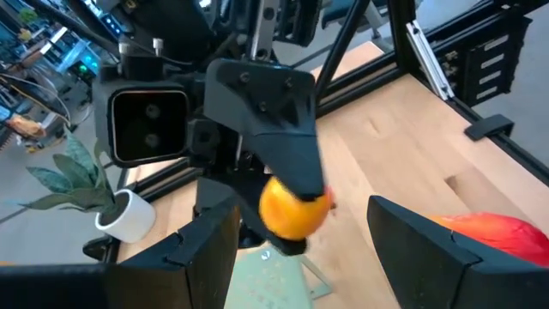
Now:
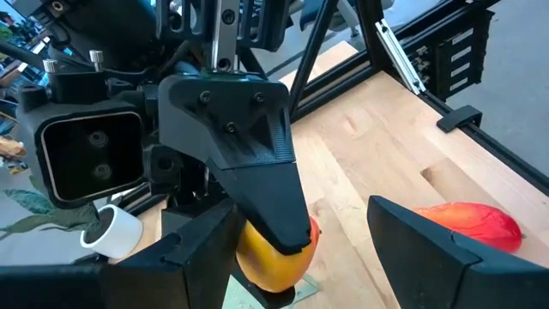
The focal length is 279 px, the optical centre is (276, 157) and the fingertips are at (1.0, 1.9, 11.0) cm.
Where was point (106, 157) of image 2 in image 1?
[156, 128]
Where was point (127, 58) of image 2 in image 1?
[179, 49]
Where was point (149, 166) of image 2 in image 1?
[191, 137]
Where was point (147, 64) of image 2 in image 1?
[194, 57]
